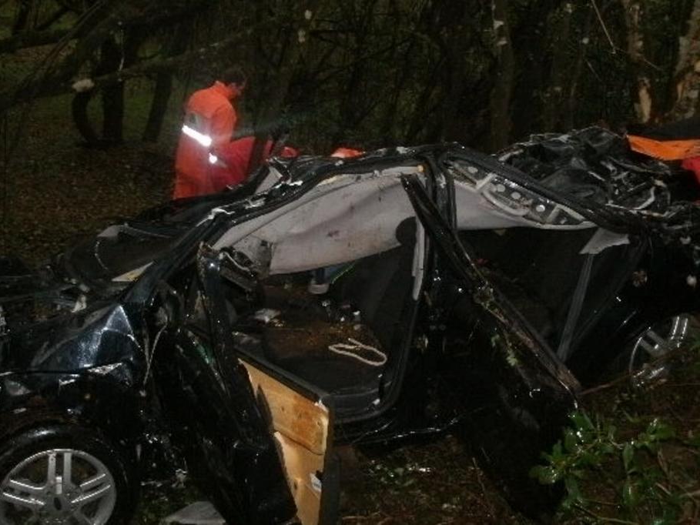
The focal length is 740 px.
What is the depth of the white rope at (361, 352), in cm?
418.8
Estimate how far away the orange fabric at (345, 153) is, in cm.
488.7
